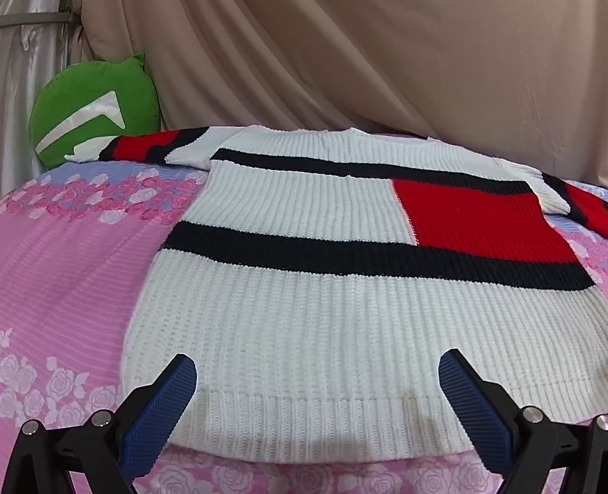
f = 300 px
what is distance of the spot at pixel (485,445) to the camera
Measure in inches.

2.4

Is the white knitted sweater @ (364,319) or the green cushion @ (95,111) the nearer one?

white knitted sweater

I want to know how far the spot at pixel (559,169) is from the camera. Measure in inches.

17.9

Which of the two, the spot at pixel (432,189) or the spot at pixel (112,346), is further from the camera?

spot at pixel (432,189)

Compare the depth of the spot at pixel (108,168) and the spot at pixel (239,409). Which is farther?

spot at pixel (108,168)

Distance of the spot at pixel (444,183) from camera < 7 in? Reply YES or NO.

NO

